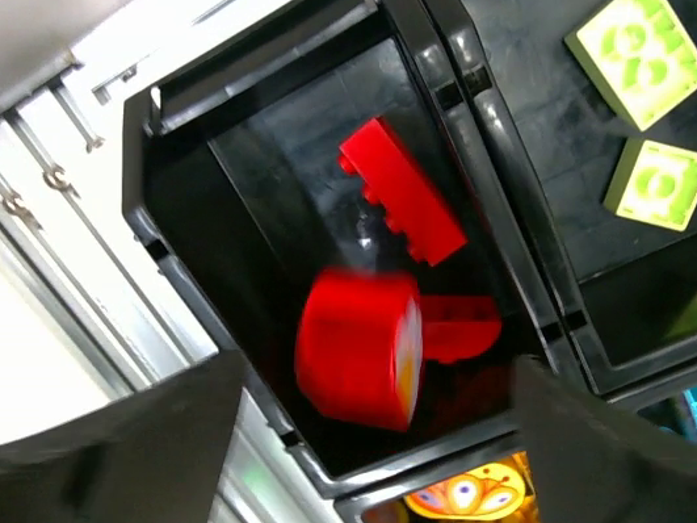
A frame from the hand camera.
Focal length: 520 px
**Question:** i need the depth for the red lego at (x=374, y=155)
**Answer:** Roughly 20.6 centimeters

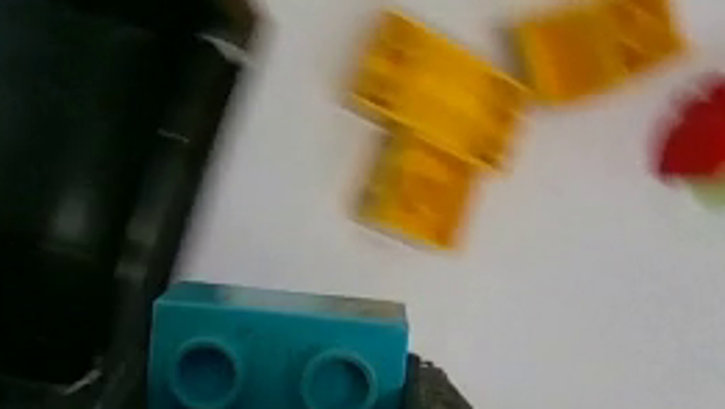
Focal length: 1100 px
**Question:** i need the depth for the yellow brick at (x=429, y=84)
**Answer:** Roughly 35.3 centimeters

